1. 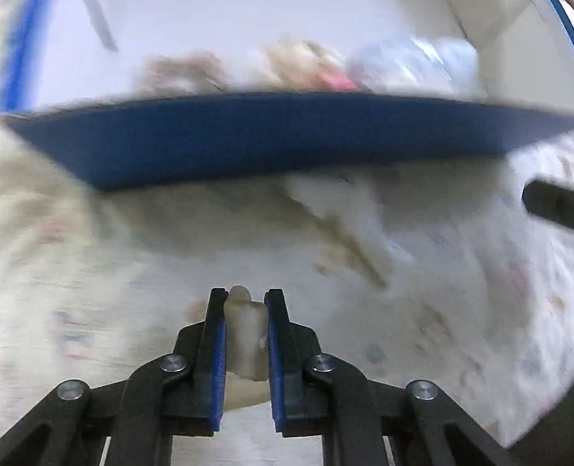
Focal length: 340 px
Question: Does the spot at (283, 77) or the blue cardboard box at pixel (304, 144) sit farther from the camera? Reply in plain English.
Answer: The farther one is the spot at (283, 77).

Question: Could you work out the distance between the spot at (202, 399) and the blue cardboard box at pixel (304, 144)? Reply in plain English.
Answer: About 11.5cm apart.

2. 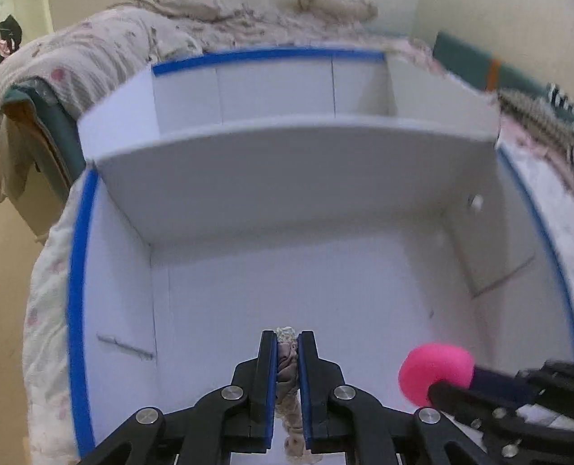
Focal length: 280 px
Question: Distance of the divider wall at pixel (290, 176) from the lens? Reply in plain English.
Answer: Close to 20.9cm.

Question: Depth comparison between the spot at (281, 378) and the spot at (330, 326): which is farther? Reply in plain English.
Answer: The spot at (330, 326), by depth.

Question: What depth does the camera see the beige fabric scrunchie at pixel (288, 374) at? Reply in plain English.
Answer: Looks like 10.2cm.

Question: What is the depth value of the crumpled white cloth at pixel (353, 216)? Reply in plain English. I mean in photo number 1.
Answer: 19.1cm or so.

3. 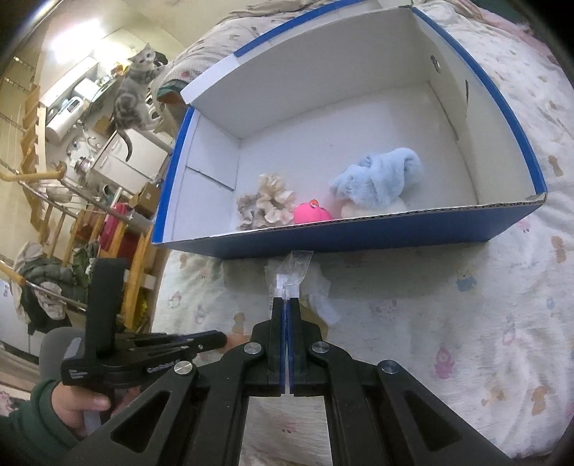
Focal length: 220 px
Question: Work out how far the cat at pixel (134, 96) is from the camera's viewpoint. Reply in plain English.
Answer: Around 65.9cm.

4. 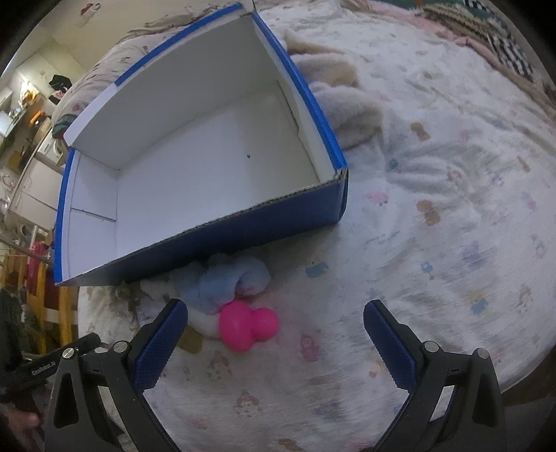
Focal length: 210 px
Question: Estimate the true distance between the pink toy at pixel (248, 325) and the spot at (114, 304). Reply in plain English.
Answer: roughly 23.5cm

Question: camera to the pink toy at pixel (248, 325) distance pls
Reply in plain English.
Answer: It's roughly 16.1cm from the lens.

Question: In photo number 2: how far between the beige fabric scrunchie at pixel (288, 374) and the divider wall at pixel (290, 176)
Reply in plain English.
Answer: roughly 14.7cm

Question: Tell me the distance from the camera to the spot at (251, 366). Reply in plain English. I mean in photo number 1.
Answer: Depth: 10.4cm.

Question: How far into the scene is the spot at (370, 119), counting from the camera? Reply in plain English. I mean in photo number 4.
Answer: About 18.8cm.

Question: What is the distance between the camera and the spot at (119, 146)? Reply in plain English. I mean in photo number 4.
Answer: The depth is 25.9cm.

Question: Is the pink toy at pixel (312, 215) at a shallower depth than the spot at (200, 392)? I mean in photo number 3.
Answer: Nope.

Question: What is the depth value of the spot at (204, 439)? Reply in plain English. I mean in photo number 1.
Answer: The camera is 14.9cm from the spot at (204, 439).

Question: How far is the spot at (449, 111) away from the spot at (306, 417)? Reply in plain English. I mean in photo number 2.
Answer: The distance is about 33.1cm.

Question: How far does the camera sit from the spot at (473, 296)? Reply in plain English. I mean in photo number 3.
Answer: Roughly 13.2cm from the viewpoint.

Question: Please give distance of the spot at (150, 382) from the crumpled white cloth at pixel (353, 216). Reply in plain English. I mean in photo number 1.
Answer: Looks like 14.7cm.

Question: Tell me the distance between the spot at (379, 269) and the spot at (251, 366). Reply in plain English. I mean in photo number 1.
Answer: Straight line: 11.7cm.

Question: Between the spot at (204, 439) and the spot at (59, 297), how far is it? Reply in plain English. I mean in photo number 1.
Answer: Looks like 11.3cm.

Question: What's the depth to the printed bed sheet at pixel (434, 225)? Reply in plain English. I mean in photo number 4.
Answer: Maybe 16.2cm.

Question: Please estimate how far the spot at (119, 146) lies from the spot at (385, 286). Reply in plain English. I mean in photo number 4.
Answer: Estimated: 41.7cm.

